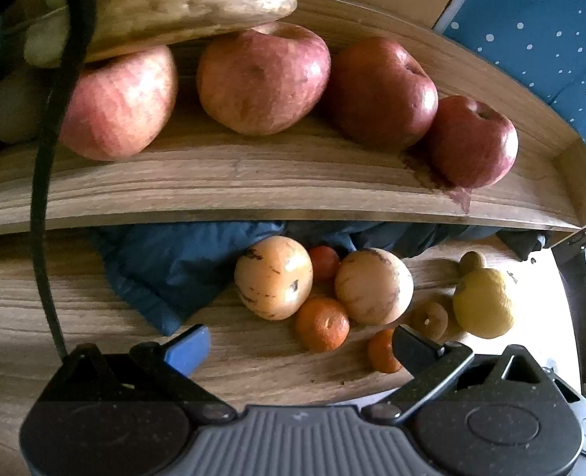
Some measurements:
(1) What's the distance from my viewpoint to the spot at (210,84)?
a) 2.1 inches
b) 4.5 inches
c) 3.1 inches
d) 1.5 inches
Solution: b
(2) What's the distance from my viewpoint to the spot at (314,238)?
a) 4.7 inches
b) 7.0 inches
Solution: b
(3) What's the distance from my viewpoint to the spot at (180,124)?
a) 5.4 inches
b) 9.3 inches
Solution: a
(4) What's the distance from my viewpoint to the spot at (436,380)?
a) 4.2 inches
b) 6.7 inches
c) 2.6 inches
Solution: c
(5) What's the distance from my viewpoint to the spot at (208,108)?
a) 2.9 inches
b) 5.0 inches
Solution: b
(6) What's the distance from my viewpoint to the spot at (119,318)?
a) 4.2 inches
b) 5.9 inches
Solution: b
